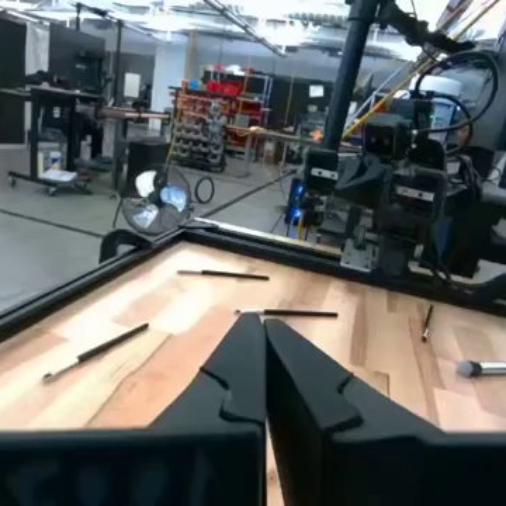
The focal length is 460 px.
**find the forward offset of the dark handle @ (139, 329) from the fingertips along the gripper's pointing direction
In m, please. Answer in JSON.**
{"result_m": 0.260}

**which way to nudge the arm for the dark handle @ (139, 329), left or right
Answer in JSON.**
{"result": "left"}

